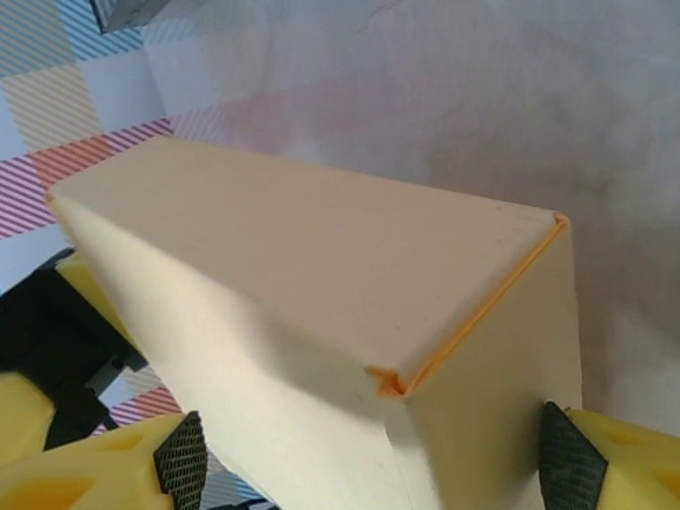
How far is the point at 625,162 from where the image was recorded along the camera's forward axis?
90 mm

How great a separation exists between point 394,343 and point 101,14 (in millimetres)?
509

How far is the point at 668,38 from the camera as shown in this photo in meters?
0.076

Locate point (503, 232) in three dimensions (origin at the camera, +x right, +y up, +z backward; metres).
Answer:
(0.025, 0.003, -0.081)

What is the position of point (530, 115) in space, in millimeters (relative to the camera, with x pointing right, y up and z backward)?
(38, 28, -107)

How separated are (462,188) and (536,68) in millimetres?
43

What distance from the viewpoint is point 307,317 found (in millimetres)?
78

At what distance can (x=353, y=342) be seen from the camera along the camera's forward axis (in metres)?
0.071

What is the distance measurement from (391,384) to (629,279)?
0.059 m

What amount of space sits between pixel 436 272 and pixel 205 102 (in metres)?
0.367

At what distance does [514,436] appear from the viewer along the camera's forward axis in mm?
86

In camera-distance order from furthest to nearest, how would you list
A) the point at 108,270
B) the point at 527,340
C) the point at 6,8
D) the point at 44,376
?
the point at 6,8, the point at 44,376, the point at 108,270, the point at 527,340

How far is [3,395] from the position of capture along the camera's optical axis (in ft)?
0.505

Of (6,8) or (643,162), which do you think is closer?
(643,162)

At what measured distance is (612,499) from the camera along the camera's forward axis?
6.6 cm

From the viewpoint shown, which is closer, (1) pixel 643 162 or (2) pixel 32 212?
(1) pixel 643 162

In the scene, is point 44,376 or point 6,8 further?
point 6,8

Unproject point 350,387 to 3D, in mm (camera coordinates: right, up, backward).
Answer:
(1, -18, -74)

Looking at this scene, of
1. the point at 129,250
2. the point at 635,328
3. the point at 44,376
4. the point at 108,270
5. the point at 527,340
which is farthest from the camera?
the point at 44,376

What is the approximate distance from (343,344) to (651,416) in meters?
0.074

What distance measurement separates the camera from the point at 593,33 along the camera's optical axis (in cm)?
8.7

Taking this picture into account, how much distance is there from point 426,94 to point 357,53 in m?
0.037

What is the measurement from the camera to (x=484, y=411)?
0.253ft
